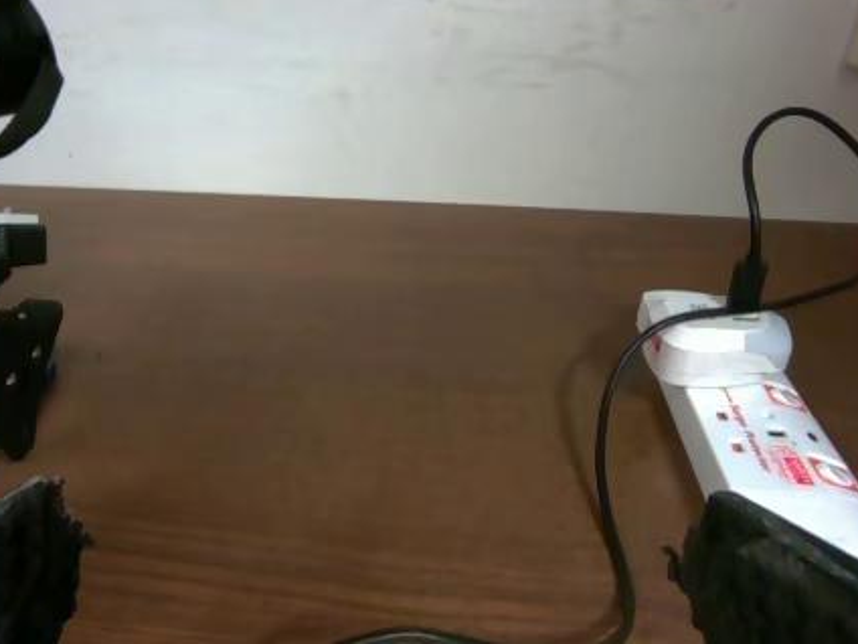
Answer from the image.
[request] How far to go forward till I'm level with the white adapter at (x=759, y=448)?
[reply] 17.6 centimeters more.
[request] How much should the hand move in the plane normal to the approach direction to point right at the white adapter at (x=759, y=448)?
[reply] You'd move 17.5 centimeters to the right and 13.0 centimeters down.
